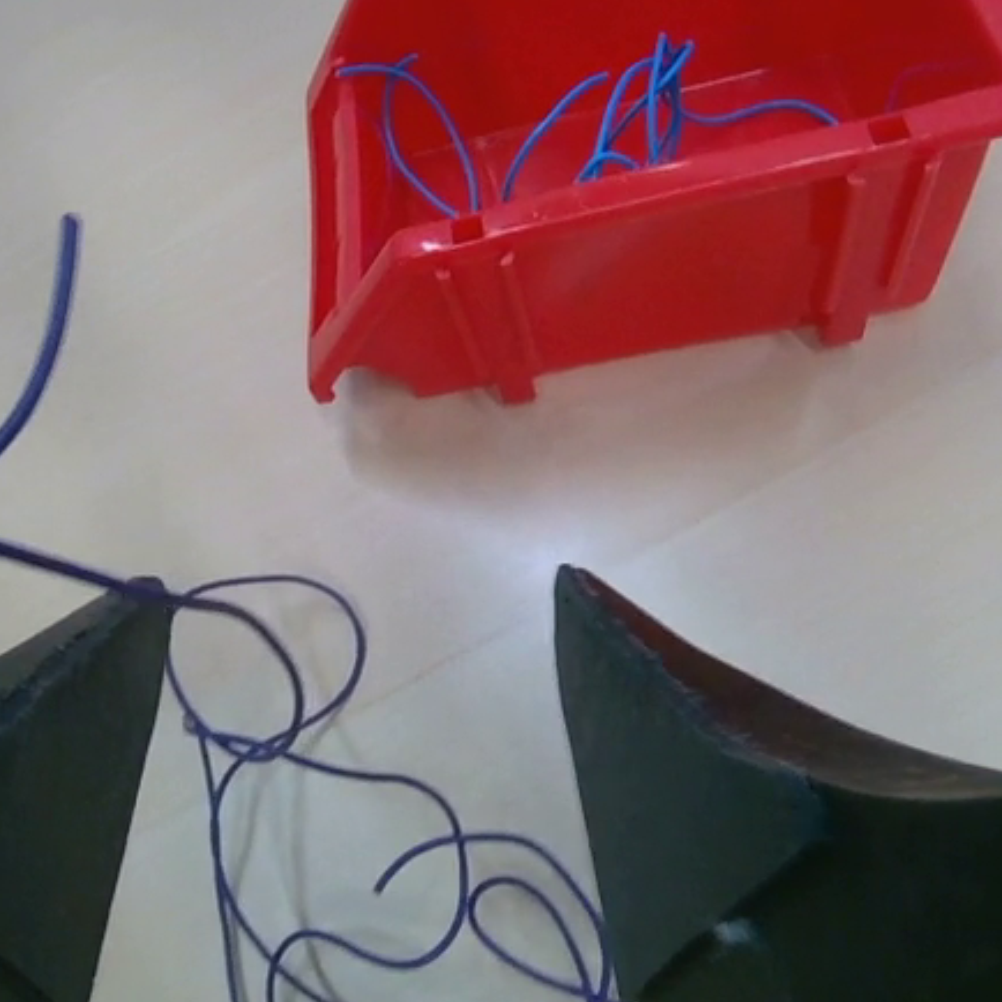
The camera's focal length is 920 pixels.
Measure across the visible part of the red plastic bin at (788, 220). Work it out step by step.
Real size ≈ 18.1 cm
Opposite edges: (312, 158), (984, 158)
Size in the image = 984 - 312 = 672 px
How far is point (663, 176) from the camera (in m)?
0.195
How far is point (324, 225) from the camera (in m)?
0.276
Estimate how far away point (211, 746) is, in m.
0.253
